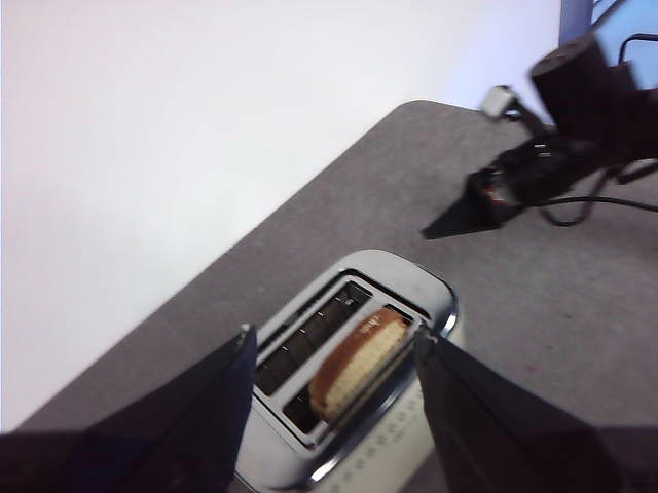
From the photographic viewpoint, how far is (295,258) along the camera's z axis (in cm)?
78.9

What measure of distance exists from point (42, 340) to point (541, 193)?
0.67 meters

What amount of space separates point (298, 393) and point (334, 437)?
5.3 cm

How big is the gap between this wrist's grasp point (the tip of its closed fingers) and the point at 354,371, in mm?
288

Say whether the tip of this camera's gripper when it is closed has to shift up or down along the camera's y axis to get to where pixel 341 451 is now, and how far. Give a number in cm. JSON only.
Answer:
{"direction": "down", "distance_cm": 13.2}

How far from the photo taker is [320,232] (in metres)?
0.82

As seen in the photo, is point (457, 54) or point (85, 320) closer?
point (85, 320)

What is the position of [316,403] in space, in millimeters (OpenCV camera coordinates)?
(-17, 132, 395)

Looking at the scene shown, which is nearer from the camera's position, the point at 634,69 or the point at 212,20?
the point at 634,69

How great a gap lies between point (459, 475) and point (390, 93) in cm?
99.7

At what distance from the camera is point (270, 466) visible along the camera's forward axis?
37.3 centimetres

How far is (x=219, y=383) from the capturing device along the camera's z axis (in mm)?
99

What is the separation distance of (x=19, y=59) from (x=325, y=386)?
0.50 m

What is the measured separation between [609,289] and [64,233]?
727mm

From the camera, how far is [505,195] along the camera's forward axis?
416 millimetres

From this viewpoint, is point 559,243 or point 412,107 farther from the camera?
point 412,107

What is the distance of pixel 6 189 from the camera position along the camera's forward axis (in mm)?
566

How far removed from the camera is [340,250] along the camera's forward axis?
0.78 metres

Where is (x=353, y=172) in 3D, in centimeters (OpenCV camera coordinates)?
(3.3, -14.9, 92.5)

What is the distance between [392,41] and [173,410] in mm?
997

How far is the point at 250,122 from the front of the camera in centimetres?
78.3

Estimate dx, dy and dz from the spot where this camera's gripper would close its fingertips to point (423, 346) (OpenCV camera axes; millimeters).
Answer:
(21, -4, -3)

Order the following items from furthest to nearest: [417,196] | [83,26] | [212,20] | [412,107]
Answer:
[412,107] > [417,196] > [212,20] > [83,26]

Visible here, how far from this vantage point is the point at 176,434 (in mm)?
80

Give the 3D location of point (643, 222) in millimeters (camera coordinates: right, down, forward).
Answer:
(439, -36, 672)

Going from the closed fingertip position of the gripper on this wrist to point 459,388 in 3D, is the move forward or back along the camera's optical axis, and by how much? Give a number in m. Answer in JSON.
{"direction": "back", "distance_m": 0.026}

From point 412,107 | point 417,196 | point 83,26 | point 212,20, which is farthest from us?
point 412,107
